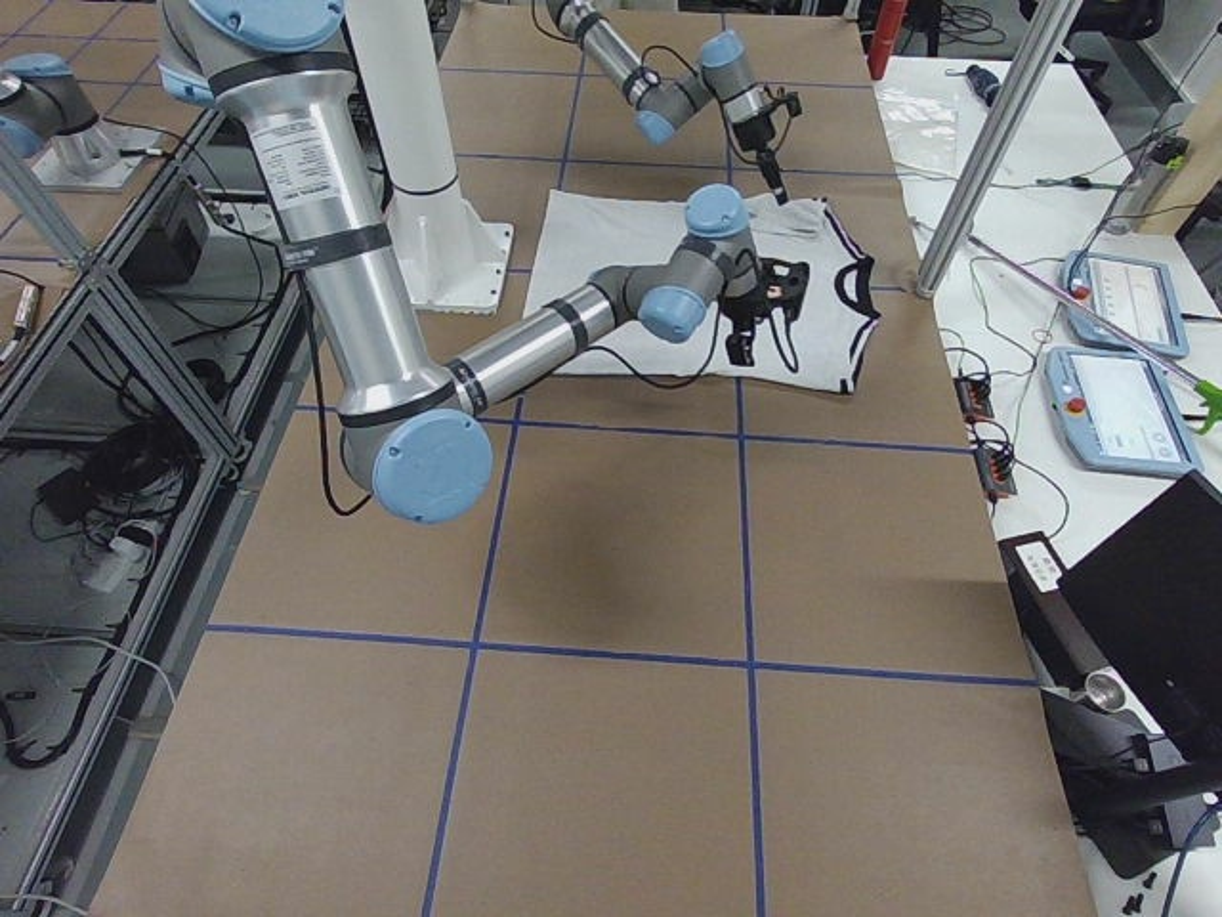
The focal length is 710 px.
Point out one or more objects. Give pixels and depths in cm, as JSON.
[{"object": "red fire extinguisher", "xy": [884, 29], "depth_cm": 203.0}, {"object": "aluminium frame post", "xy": [1014, 115], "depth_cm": 111.7}, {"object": "metal reacher grabber tool", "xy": [1207, 394], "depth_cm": 133.8}]
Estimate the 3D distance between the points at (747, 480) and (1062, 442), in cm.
66.3
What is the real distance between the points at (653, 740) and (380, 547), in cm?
51.0
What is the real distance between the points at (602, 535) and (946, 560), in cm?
54.0
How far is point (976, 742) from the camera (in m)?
0.949
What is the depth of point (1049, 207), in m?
1.787
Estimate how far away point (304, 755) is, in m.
0.938
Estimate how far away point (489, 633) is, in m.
1.033
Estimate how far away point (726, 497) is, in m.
1.167
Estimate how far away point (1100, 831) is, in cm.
96.8
